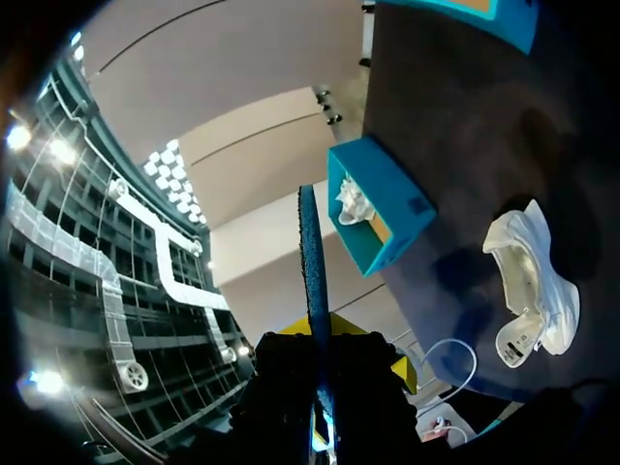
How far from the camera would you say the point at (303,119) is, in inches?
The point at (303,119) sits about 83.7 in away.
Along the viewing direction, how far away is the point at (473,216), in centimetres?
That's 32.9 cm.
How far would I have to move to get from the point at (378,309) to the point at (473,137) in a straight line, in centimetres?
Best guess: 192.5 cm.
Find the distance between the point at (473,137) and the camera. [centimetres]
Depth: 24.7 cm.
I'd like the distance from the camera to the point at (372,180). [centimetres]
Estimated at 46.4 cm.
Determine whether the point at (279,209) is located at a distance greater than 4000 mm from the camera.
no
